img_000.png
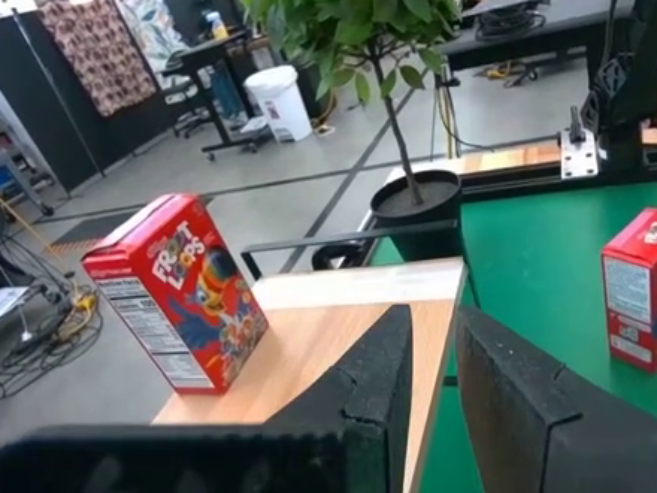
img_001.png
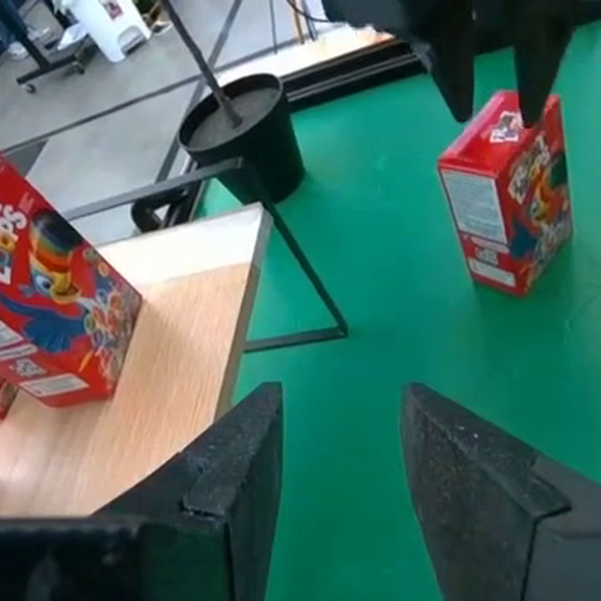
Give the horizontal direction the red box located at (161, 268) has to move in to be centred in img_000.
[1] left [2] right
2
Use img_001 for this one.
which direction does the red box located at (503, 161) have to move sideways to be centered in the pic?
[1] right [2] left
2
